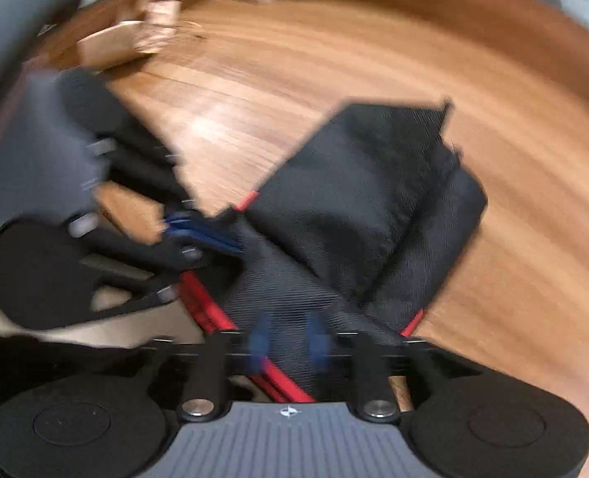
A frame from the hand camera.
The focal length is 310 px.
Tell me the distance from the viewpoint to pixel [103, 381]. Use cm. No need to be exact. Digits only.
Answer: 6
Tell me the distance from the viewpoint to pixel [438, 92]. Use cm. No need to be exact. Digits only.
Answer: 35
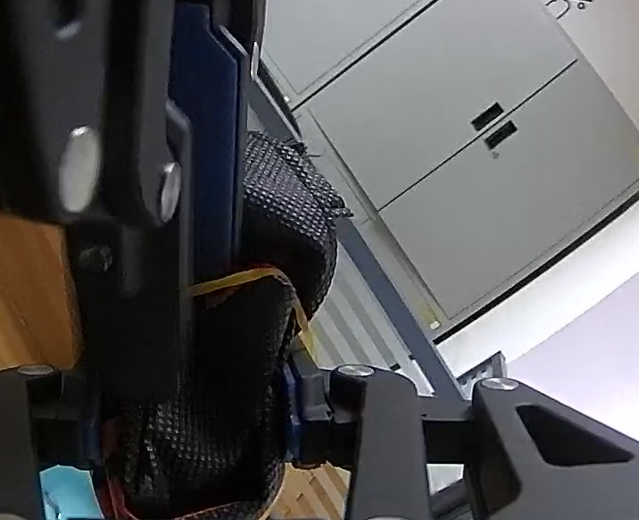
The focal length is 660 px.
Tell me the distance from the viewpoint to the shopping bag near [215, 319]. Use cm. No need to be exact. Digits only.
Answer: 12
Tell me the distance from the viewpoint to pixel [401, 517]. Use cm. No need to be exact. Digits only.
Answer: 7
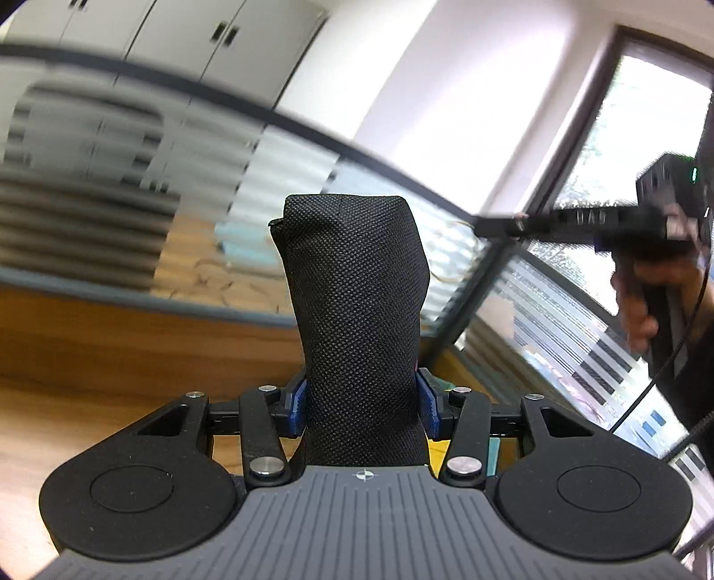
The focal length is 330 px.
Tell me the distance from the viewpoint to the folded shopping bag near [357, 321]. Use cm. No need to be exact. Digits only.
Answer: 11
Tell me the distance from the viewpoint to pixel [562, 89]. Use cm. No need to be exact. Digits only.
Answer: 135
